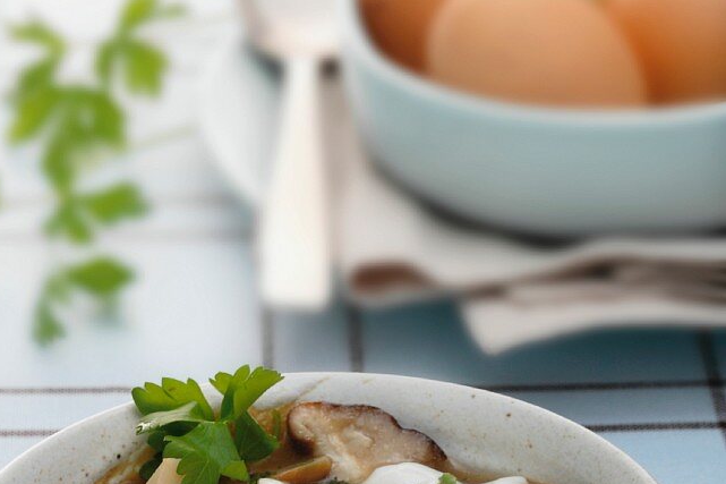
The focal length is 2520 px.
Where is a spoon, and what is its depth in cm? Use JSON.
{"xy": [301, 53], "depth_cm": 71.9}
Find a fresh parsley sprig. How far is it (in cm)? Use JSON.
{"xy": [76, 150], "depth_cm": 70.4}
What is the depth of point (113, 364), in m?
0.62
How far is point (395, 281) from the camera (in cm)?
63.4
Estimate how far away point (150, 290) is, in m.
0.65
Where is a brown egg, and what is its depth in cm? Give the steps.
Pixel: (531, 43)
Endpoints: (435, 22), (641, 74)
Apparent size = sqrt((641 - 435)^2 + (74 - 22)^2) = 212 px
Actual size ≈ 5.3 cm
Depth = focal length * actual size / apparent size = 2520 * 5.3 / 212 = 63.0 cm
